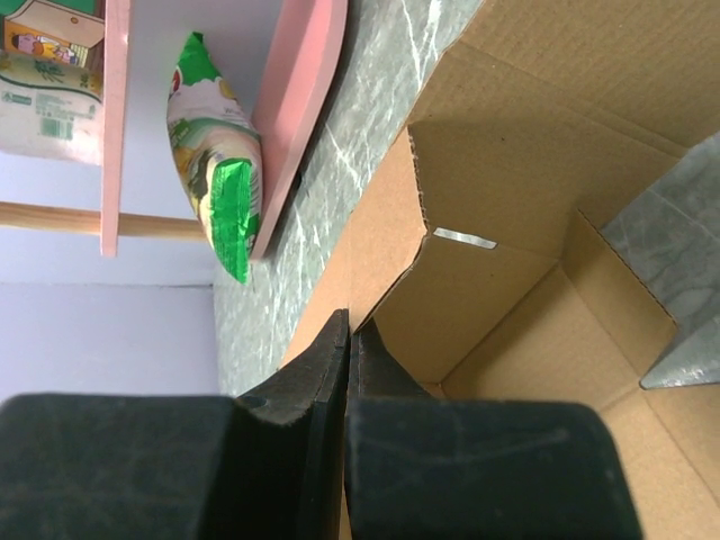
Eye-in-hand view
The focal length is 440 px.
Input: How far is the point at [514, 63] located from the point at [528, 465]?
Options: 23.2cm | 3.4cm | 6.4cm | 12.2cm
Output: 12.2cm
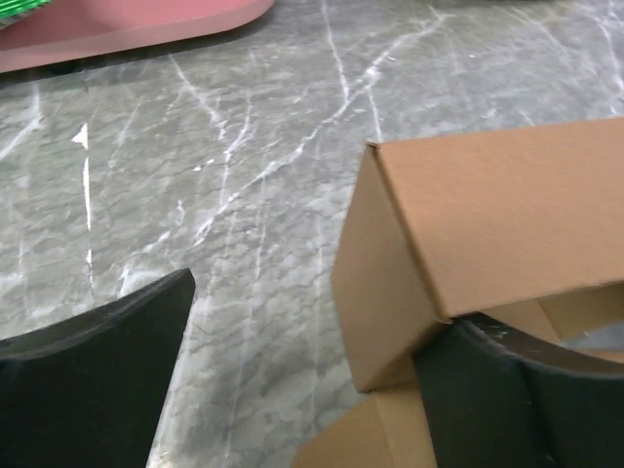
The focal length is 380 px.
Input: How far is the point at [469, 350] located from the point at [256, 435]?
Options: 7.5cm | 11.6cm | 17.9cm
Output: 11.6cm
